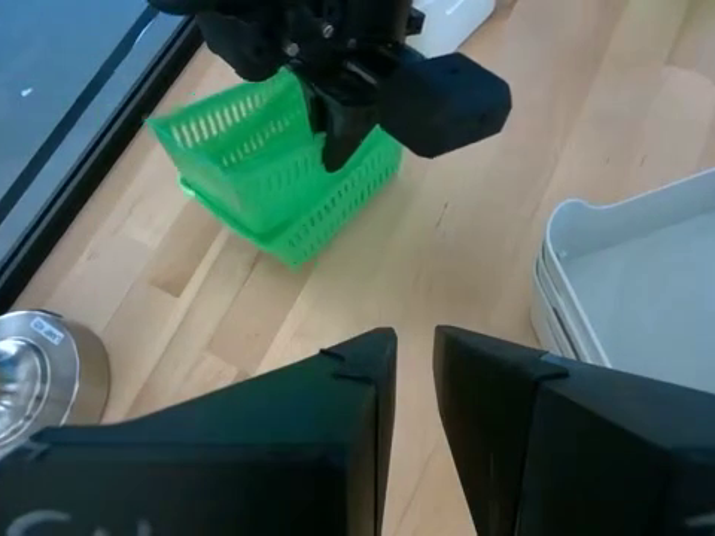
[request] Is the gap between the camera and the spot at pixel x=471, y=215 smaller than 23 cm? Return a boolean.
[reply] False
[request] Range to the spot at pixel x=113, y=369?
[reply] It's roughly 38.5 cm from the lens.
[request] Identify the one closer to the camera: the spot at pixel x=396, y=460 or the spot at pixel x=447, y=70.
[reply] The nearer one is the spot at pixel x=447, y=70.
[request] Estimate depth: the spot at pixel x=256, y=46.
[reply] 21.7 cm.
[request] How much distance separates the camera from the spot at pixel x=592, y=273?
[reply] About 33.4 cm from the camera.
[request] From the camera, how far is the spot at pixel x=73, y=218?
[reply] Around 45.6 cm.
